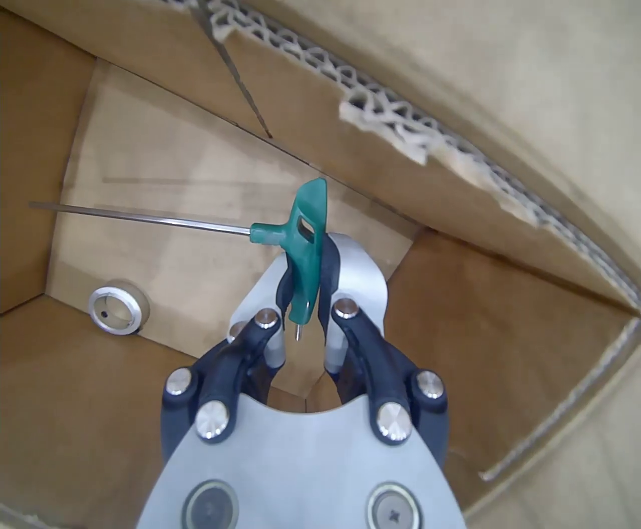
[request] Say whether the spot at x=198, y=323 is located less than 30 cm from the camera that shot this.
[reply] Yes.
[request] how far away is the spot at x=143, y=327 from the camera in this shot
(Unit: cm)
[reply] Looks like 22.7 cm.
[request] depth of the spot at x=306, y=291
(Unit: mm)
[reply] 130 mm.
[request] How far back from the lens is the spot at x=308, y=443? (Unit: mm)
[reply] 52 mm from the camera.
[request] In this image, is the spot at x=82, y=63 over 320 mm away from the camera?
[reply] No.
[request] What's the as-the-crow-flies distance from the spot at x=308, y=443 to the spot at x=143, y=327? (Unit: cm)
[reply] That's roughly 24.1 cm.
